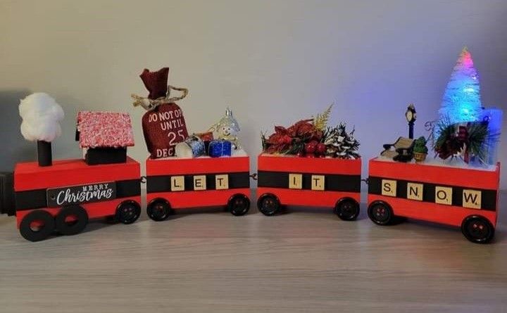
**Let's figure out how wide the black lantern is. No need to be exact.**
13 millimetres

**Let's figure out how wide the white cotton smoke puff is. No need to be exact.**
51 millimetres

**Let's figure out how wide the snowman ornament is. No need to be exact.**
38 millimetres

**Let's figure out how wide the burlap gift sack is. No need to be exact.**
53 millimetres

